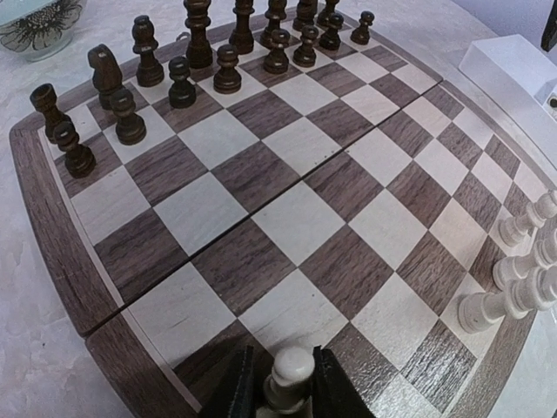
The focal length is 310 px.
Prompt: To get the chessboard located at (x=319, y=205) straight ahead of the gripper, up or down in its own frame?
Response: up

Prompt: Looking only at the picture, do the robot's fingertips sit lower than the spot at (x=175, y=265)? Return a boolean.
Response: true

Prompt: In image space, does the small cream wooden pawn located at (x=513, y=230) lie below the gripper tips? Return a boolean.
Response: false

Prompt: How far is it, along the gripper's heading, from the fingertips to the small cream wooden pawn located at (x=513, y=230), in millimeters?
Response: roughly 53 millimeters

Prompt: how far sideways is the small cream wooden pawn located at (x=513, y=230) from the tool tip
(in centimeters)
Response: 12.8 centimeters right

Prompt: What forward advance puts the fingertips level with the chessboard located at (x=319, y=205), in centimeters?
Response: roughly 5.9 centimeters

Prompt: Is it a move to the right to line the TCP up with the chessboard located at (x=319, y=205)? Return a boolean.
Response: true

